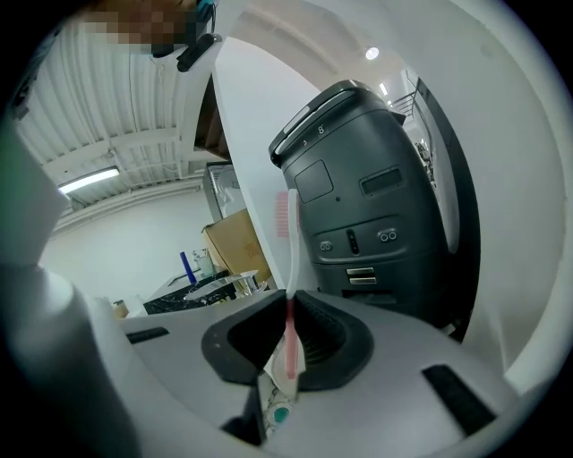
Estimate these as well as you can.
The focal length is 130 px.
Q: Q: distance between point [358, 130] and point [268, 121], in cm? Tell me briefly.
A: The distance is about 85.3 cm.
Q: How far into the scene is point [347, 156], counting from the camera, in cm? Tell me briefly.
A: Looks like 37.9 cm.
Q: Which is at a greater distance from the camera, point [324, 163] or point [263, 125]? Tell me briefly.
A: The farther one is point [263, 125].
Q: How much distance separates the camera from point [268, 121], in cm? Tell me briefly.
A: 89.5 cm or so.
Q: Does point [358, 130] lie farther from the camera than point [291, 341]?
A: yep
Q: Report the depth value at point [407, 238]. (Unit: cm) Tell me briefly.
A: Maybe 31.9 cm.
